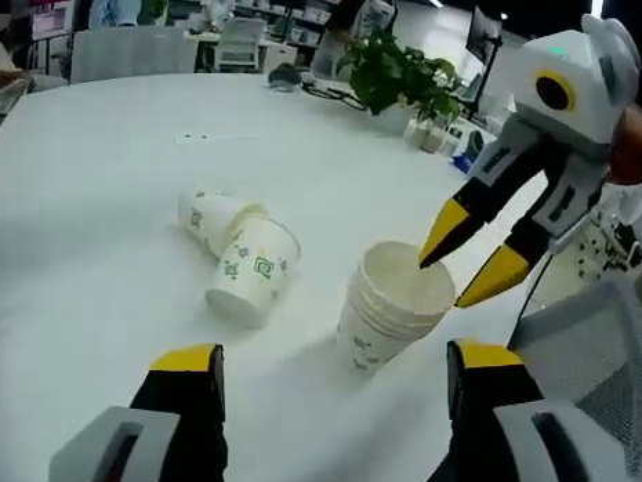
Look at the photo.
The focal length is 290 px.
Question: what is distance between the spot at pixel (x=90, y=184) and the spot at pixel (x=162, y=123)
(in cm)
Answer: Best guess: 25.9cm.

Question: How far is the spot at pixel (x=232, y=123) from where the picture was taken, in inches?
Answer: Around 23.5in.

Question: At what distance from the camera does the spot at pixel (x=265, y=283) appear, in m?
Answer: The spot at pixel (x=265, y=283) sits about 0.241m away.

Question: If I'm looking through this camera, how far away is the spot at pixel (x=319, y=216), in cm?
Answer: It's roughly 41.7cm from the lens.

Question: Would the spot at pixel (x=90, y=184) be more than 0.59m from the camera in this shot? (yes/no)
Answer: No

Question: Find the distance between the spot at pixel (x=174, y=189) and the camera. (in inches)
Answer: Estimated at 14.7in.

